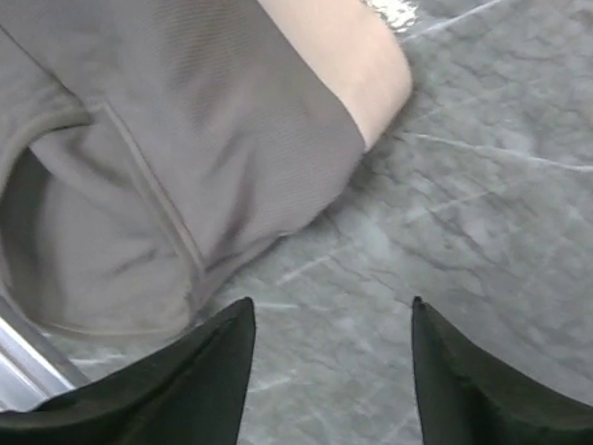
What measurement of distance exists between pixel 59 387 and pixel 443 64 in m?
0.267

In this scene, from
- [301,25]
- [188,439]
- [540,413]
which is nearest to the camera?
[540,413]

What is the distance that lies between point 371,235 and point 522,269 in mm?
72

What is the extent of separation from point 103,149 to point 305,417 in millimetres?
168

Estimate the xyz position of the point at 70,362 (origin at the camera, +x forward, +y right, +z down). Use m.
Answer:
(0.292, -0.125, 0.078)

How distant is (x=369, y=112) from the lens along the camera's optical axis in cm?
21.0

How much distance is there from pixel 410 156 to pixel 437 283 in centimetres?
6.1

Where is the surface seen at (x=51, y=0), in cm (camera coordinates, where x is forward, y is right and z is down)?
(25.7, -11.4, -10.4)

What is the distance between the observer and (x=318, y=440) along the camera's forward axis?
0.266 meters

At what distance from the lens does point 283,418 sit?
269 mm

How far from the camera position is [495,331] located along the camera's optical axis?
0.235 m

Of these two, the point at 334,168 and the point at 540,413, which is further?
the point at 334,168

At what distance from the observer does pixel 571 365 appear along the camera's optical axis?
229 mm

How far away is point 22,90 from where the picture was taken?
0.265 m

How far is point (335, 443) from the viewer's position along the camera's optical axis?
10.40 inches

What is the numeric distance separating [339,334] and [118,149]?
135 mm

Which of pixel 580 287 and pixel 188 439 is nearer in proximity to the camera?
pixel 188 439

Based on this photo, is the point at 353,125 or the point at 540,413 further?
the point at 353,125

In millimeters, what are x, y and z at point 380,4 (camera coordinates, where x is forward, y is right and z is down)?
(222, 37, -94)

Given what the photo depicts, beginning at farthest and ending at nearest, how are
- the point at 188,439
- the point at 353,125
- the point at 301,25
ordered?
the point at 301,25
the point at 353,125
the point at 188,439

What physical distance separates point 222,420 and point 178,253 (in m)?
0.130

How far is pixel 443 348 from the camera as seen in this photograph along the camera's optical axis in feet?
0.331

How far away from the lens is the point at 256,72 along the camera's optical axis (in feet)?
0.737
